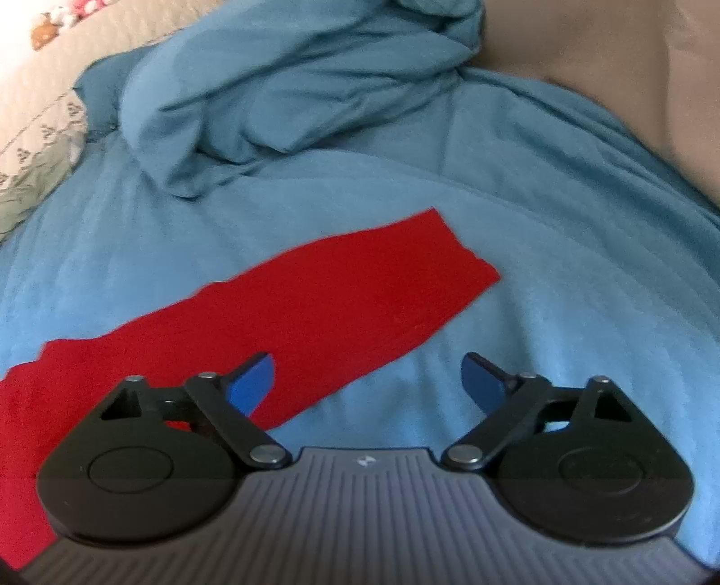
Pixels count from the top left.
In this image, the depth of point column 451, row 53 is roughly 12 in.
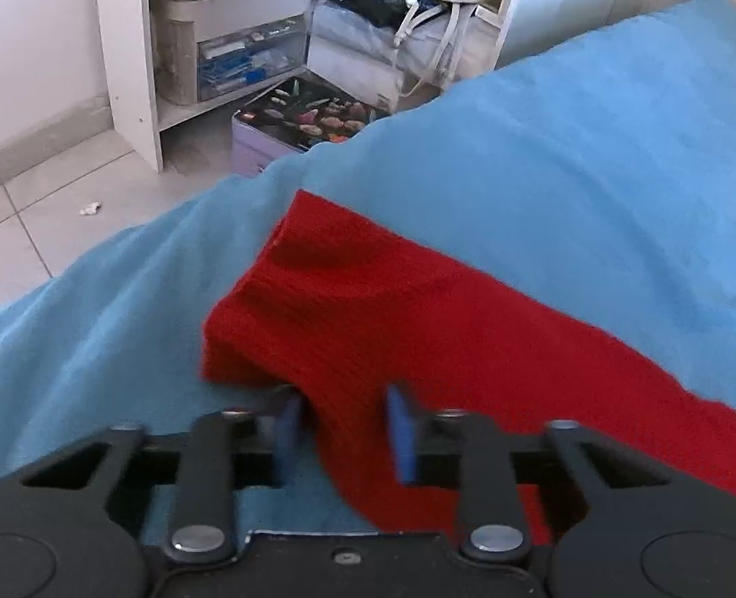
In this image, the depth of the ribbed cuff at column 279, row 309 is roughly 6 in.
